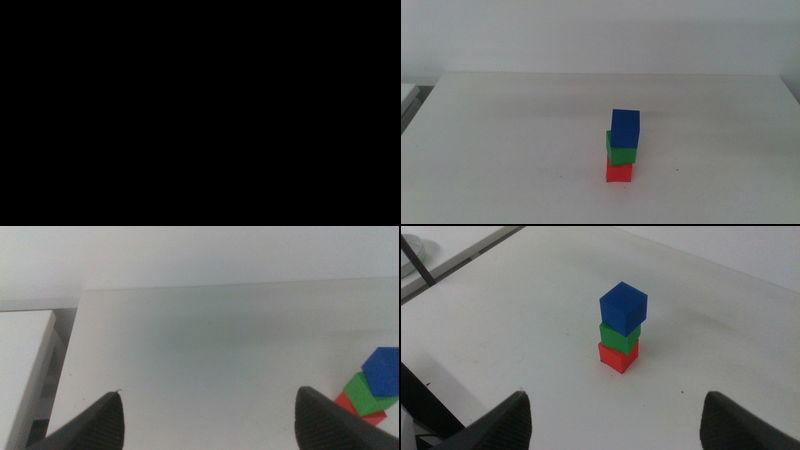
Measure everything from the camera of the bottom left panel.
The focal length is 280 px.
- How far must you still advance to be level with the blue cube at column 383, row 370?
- It's 230 millimetres.
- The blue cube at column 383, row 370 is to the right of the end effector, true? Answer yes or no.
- yes
